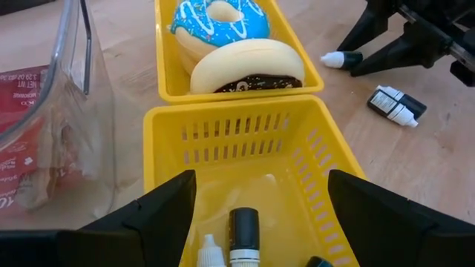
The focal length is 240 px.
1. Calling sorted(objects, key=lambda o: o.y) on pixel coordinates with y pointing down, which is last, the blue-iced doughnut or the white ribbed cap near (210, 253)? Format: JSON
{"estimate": "the white ribbed cap"}
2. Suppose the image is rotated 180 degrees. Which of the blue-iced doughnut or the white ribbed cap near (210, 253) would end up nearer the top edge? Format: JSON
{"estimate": "the white ribbed cap"}
